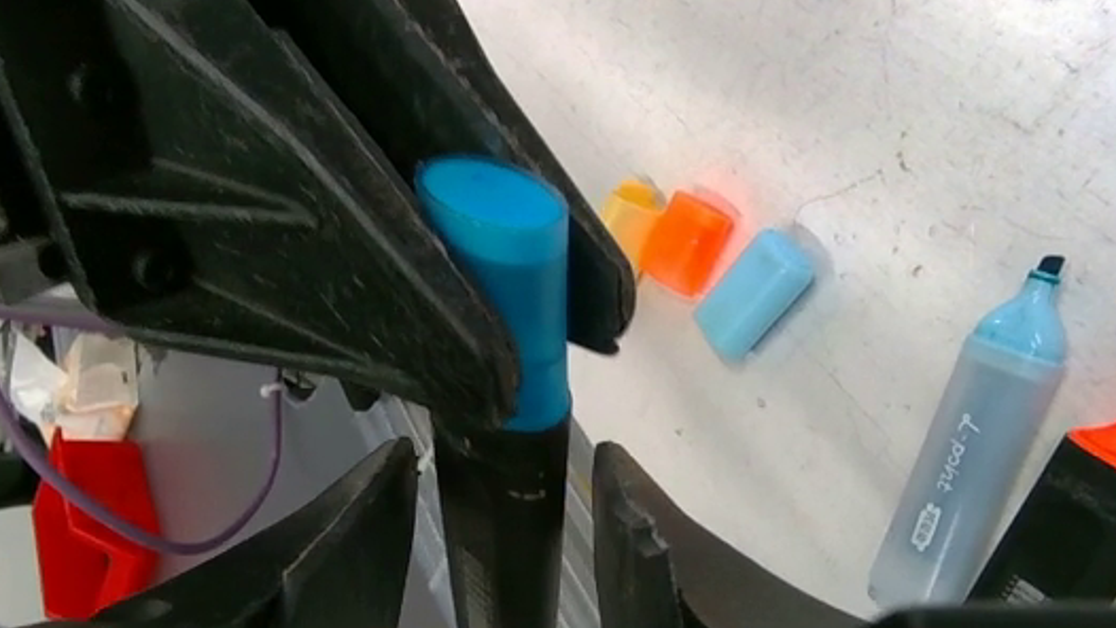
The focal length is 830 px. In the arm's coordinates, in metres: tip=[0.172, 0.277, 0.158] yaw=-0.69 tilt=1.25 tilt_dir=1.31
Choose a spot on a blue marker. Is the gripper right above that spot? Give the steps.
Blue marker: pixel (1010, 365)
Going straight down, the gripper lands at: (903, 475)
Gap right in the picture ~ 0.038 m
Gap up in the picture ~ 0.026 m
Picture right, in the arm's axes = (cos(yaw), sin(yaw)) = (cos(-0.69), sin(-0.69)) = (0.771, -0.637)
Picture up, in the arm's axes = (-sin(yaw), cos(yaw)) = (0.637, 0.771)
Move = gap right * picture right + gap up * picture up = 0.038 * (0.771, -0.637) + 0.026 * (0.637, 0.771) = (0.046, -0.004) m
Goal = tip + move = (0.172, 0.277) + (0.046, -0.004) = (0.218, 0.273) m
Length of the move = sqrt(0.046**2 + (-0.004)**2) = 0.046 m
Lined up (within 0.02 m)? 0.046 >= 0.02, so no
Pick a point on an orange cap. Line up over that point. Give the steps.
Orange cap: pixel (690, 236)
Going straight down, the gripper lands at: (903, 475)
Gap right in the picture ~ -0.063 m
Gap up in the picture ~ 0.083 m
Picture right, in the arm's axes = (cos(yaw), sin(yaw)) = (cos(-0.69), sin(-0.69)) = (0.771, -0.637)
Picture up, in the arm's axes = (-sin(yaw), cos(yaw)) = (0.637, 0.771)
Move = gap right * picture right + gap up * picture up = -0.063 * (0.771, -0.637) + 0.083 * (0.637, 0.771) = (0.004, 0.104) m
Goal = tip + move = (0.172, 0.277) + (0.004, 0.104) = (0.176, 0.381) m
Length of the move = sqrt(0.004**2 + 0.104**2) = 0.104 m
Lined up already (within 0.02 m)? 0.104 >= 0.02, so no
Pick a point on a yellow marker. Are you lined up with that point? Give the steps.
Yellow marker: pixel (633, 206)
Going straight down, the gripper lands at: (903, 475)
Gap right in the picture ~ -0.086 m
Gap up in the picture ~ 0.100 m
Picture right, in the arm's axes = (cos(yaw), sin(yaw)) = (cos(-0.69), sin(-0.69)) = (0.771, -0.637)
Picture up, in the arm's axes = (-sin(yaw), cos(yaw)) = (0.637, 0.771)
Move = gap right * picture right + gap up * picture up = -0.086 * (0.771, -0.637) + 0.100 * (0.637, 0.771) = (-0.003, 0.132) m
Goal = tip + move = (0.172, 0.277) + (-0.003, 0.132) = (0.169, 0.409) m
Length of the move = sqrt((-0.003)**2 + 0.132**2) = 0.132 m
Lined up (within 0.02 m)? 0.132 >= 0.02, so no
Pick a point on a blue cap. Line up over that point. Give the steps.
Blue cap: pixel (771, 274)
Going straight down, the gripper lands at: (903, 475)
Gap right in the picture ~ -0.027 m
Gap up in the picture ~ 0.062 m
Picture right, in the arm's axes = (cos(yaw), sin(yaw)) = (cos(-0.69), sin(-0.69)) = (0.771, -0.637)
Picture up, in the arm's axes = (-sin(yaw), cos(yaw)) = (0.637, 0.771)
Move = gap right * picture right + gap up * picture up = -0.027 * (0.771, -0.637) + 0.062 * (0.637, 0.771) = (0.019, 0.065) m
Goal = tip + move = (0.172, 0.277) + (0.019, 0.065) = (0.191, 0.342) m
Length of the move = sqrt(0.019**2 + 0.065**2) = 0.068 m
Lined up already (within 0.02 m)? 0.068 >= 0.02, so no
